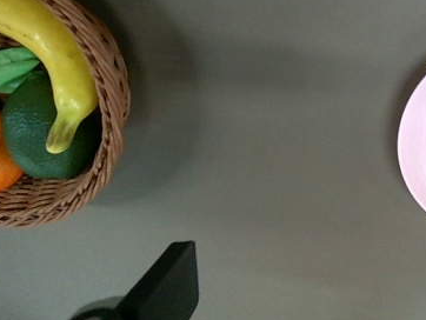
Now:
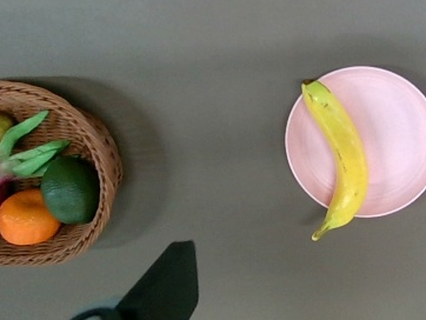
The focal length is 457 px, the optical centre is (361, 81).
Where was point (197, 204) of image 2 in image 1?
[235, 171]
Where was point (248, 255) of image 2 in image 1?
[294, 249]
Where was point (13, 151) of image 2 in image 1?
out of view
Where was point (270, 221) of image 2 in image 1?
[335, 213]
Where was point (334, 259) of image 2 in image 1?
[410, 273]
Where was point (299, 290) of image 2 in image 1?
[351, 300]
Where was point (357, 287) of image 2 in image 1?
out of view
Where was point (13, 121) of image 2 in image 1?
out of view
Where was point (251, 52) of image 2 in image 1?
out of view
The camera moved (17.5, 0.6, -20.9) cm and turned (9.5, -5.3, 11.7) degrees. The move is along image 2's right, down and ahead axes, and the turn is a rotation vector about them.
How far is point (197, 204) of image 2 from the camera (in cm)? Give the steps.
Match in image 1: (235, 171)
Lens distortion: small
With the camera's turn undone = (235, 171) rotated by (-9.5, 5.3, -11.7) degrees = (303, 271)
Shift in x = 303 − 197 = 106 px
Pixels from centre = 303 − 361 = -58 px
Depth = (focal length × move right − pixels from centre × move ahead) / shift = (457 × 17.5 − (-58) × (-20.9)) / 106 = (7997.5 − 1212.2) / 106 = 6785.3 / 106 = 64.0 cm
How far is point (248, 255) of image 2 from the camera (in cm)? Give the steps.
Match in image 1: (294, 249)
Lens distortion: small
With the camera's turn undone = (294, 249) rotated by (-9.5, 5.3, -11.7) degrees = (379, 346)
Shift in x = 379 − 248 = 131 px
Pixels from centre = 379 − 361 = 18 px
Depth = (focal length × move right − pixels from centre × move ahead) / shift = (457 × 17.5 − 18 × (-20.9)) / 131 = (7997.5 − (-376.2)) / 131 = 8373.7 / 131 = 63.9 cm
